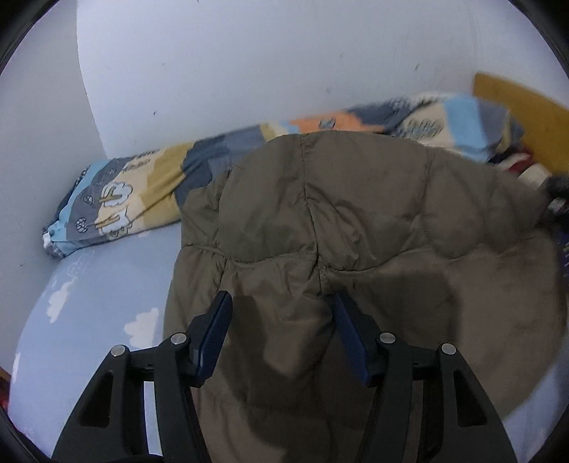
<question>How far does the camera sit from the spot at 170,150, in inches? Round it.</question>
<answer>23 inches</answer>
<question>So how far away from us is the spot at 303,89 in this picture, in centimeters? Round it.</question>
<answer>70 centimeters</answer>
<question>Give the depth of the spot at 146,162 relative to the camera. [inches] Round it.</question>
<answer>22 inches</answer>
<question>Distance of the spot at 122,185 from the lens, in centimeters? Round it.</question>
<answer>49 centimeters</answer>
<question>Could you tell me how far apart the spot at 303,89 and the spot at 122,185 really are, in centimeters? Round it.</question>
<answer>72 centimeters</answer>
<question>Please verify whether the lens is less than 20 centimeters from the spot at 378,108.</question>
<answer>nope</answer>
